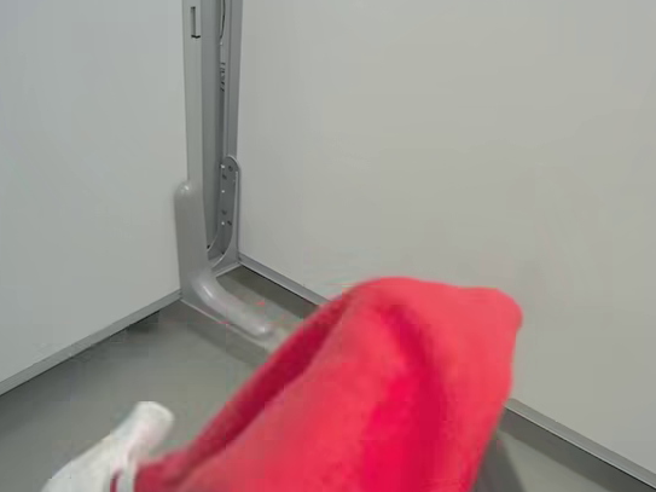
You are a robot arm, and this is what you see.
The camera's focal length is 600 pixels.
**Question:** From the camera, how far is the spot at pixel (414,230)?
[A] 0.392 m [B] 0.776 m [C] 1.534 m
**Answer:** B

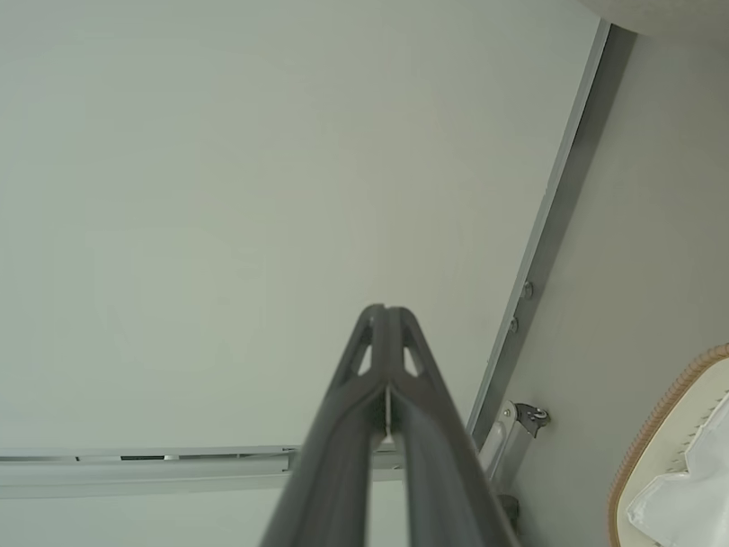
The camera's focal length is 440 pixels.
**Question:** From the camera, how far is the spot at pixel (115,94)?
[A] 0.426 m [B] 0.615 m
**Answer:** B

